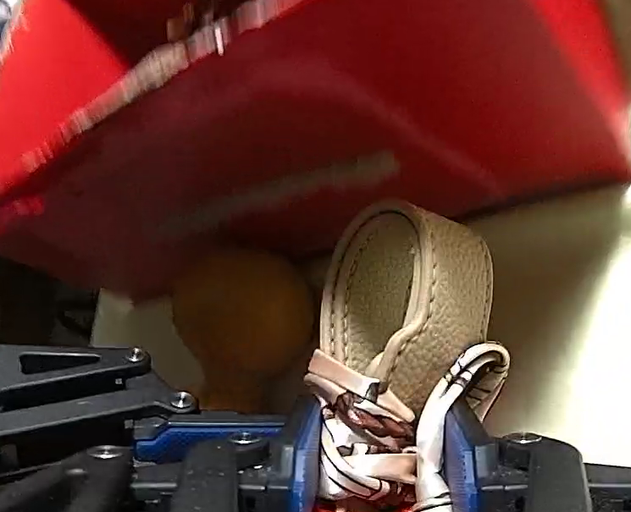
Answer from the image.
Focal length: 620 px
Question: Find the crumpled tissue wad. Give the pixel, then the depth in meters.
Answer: I don't see the crumpled tissue wad anywhere in the frame.

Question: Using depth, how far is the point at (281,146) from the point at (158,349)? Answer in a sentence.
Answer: The point at (281,146) and the point at (158,349) are 0.188 m apart.

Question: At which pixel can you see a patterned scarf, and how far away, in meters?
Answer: (378,443), 0.127 m

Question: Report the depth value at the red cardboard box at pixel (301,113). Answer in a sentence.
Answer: The estimated depth of the red cardboard box at pixel (301,113) from the camera is 0.187 m.

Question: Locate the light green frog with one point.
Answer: This image doesn't seem to have a light green frog in it.

